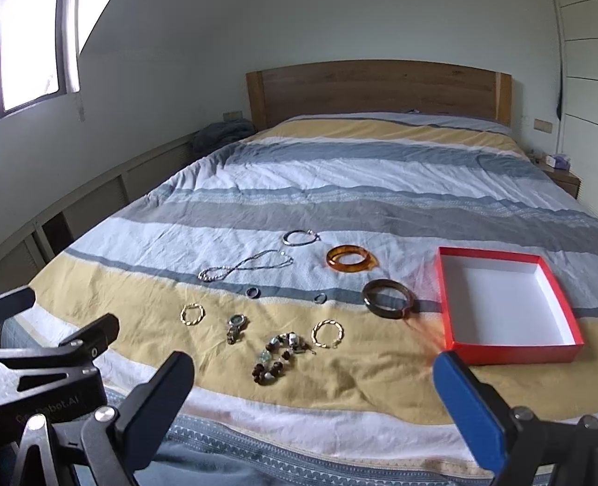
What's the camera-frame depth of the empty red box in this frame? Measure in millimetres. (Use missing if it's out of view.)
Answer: 345
